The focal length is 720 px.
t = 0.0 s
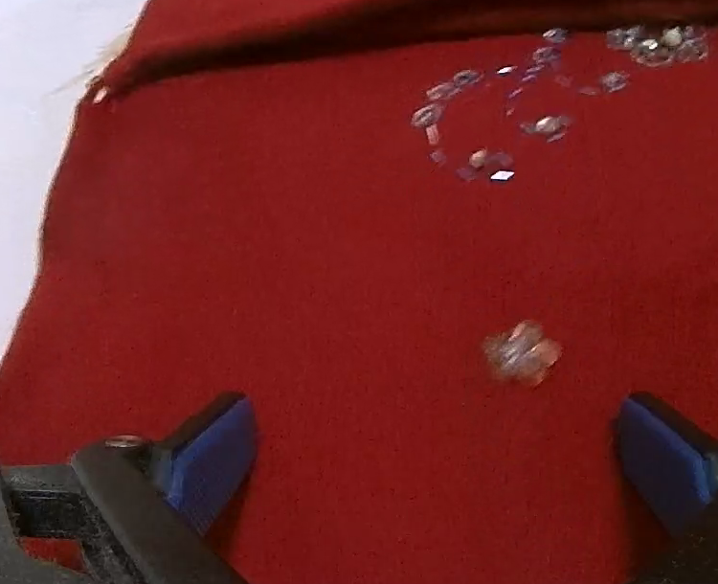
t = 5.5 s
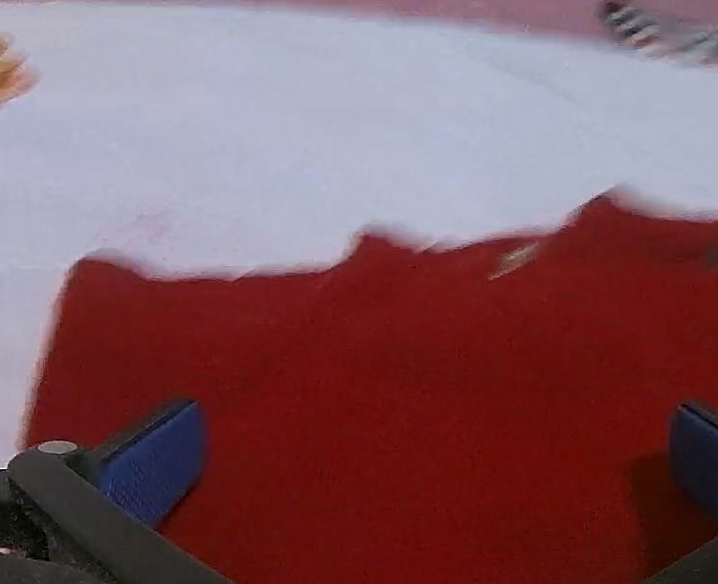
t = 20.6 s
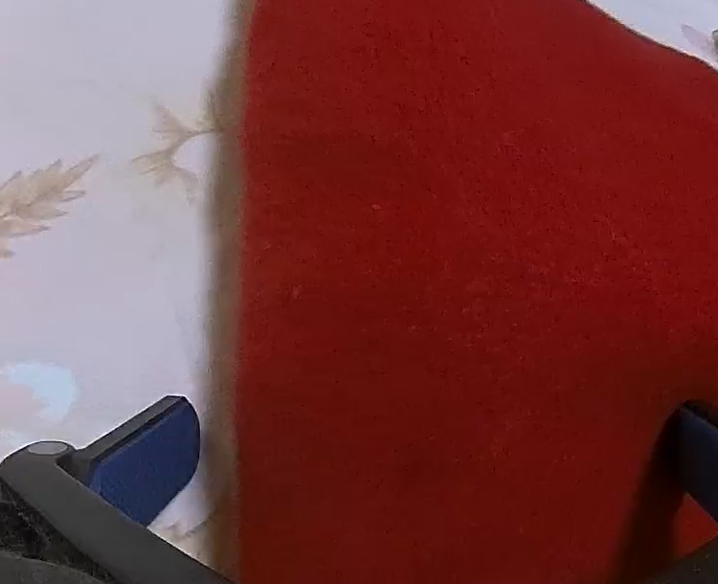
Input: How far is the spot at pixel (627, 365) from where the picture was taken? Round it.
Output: 0.14 m
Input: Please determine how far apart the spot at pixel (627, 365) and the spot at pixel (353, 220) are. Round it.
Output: 0.06 m
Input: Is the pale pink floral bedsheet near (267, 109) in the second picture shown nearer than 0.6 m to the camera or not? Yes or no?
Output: yes
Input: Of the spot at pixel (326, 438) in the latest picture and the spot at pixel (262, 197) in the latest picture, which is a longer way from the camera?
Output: the spot at pixel (262, 197) in the latest picture
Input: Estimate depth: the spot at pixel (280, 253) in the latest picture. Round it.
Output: 0.15 m
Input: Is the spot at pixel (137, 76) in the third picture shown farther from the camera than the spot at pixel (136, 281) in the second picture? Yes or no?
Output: yes
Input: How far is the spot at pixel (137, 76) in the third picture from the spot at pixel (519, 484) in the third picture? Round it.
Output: 0.17 m
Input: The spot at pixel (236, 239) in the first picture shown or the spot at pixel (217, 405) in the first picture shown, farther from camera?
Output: the spot at pixel (236, 239) in the first picture shown
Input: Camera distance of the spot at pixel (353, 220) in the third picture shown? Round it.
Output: 0.15 m
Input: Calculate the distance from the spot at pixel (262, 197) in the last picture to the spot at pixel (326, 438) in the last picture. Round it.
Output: 0.06 m
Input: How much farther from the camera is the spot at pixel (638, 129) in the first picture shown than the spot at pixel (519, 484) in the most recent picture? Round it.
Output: 0.06 m
